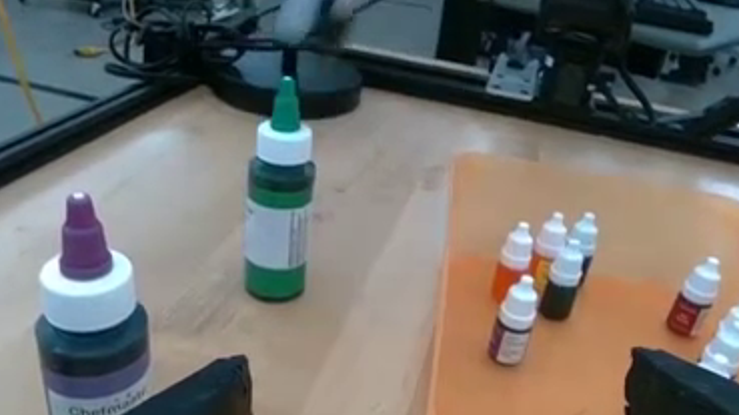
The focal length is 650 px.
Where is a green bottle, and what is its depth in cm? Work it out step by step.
Pixel: (281, 169)
Edges: (270, 299), (290, 79)
Apparent span = √((290 − 270)² + (299 − 79)²) = 221 px
Real span ≈ 11.8 cm
Distance = focal length × real span / apparent span = 650 × 11.8 / 221 = 34.7 cm
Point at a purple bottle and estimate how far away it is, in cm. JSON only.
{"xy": [91, 327], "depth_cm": 20.2}
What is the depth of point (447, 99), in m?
0.703
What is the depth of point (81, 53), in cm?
327.4
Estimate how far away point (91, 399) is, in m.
0.212
